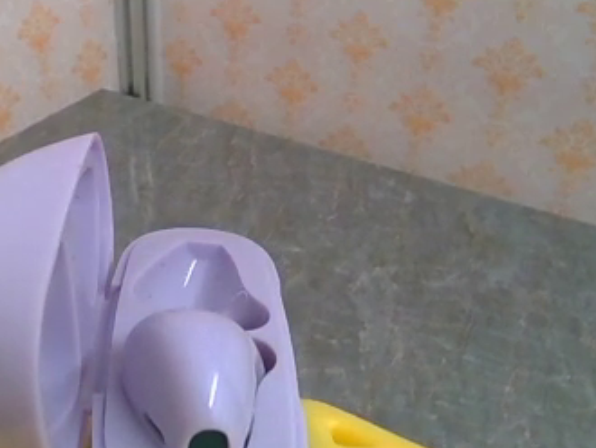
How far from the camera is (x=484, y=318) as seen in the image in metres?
0.52

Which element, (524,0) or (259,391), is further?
(524,0)

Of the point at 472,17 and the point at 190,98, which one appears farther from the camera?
the point at 190,98

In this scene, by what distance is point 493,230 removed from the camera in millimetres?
617

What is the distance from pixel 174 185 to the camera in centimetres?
63.7

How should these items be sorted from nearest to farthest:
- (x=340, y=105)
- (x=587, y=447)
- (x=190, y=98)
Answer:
(x=587, y=447), (x=340, y=105), (x=190, y=98)

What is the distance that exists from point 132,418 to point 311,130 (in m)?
0.73

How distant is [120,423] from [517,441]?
0.41m

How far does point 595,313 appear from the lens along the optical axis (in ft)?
1.76

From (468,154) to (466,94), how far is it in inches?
2.40

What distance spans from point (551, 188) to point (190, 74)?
1.324ft

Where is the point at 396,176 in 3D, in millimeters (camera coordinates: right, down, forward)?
(89, -45, 679)

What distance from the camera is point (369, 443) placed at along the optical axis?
7.9 cm

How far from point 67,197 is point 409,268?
0.51 meters

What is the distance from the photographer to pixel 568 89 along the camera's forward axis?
65.2 centimetres

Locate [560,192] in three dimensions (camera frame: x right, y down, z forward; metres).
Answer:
(0.239, -0.030, 0.699)

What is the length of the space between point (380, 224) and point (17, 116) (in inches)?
15.07

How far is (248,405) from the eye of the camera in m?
0.07

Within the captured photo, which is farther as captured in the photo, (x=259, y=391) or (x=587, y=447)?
(x=587, y=447)

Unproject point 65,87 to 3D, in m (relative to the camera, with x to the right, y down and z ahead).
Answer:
(-0.256, -0.151, 0.753)

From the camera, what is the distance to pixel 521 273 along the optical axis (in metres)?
0.57

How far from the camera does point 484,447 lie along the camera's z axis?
427mm

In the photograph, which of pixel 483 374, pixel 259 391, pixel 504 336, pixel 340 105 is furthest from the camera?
pixel 340 105
